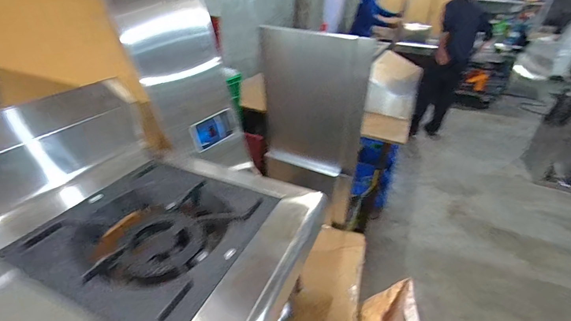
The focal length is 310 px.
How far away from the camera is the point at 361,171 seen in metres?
1.984

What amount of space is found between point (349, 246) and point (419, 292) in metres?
0.766

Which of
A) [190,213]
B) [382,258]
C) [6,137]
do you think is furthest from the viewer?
[382,258]

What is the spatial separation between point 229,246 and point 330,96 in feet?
1.923

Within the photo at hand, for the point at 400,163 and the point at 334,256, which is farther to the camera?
the point at 400,163

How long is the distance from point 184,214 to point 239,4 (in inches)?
78.85

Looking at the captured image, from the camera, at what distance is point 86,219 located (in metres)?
0.475

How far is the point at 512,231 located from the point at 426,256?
2.157ft

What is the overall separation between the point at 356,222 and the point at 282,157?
118.0 centimetres

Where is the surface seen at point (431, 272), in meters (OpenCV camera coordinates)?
(0.916, 0.705, 1.933)

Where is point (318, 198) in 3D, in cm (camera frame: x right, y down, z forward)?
(5.9, 6.8, 54.1)

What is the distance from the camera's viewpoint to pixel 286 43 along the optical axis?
0.882 m

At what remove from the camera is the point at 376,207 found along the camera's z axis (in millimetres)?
2103

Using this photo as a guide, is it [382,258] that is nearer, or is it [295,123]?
[295,123]

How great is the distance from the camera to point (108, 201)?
1.682 ft

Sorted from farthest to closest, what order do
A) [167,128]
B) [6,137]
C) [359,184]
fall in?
[359,184] > [6,137] > [167,128]

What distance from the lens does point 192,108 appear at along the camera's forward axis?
2.410ft

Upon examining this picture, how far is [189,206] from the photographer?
55.2 centimetres

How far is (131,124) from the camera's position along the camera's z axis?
681mm

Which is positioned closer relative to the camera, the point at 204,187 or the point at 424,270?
the point at 204,187

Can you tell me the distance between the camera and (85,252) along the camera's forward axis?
1.472 ft

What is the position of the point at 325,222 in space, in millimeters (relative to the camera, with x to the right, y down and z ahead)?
(162, 249, 1232)

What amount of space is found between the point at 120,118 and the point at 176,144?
12.7 centimetres
